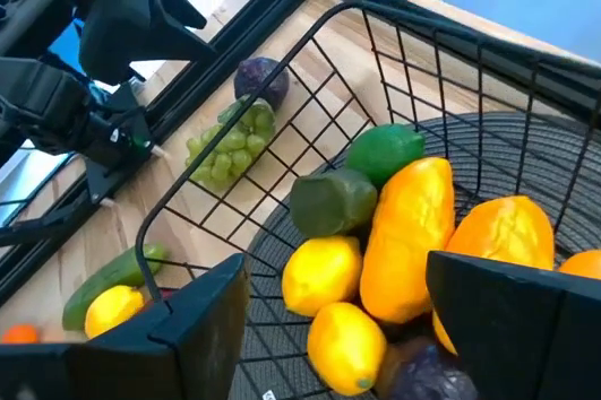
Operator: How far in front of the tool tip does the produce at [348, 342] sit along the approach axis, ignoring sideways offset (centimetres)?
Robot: 8.1
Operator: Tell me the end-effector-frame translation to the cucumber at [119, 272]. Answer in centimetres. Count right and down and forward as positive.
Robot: [-21.1, 15.0, 24.4]
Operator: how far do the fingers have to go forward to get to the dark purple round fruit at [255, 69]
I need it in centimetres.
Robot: 32.0
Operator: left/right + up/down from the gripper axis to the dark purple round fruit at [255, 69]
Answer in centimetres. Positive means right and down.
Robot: [-6.6, -5.4]
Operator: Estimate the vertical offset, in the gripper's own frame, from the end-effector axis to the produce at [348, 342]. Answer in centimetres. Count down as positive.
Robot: 10.0
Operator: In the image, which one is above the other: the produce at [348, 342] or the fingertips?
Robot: The fingertips
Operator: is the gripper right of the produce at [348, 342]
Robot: No
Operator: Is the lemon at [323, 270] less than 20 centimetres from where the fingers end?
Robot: Yes
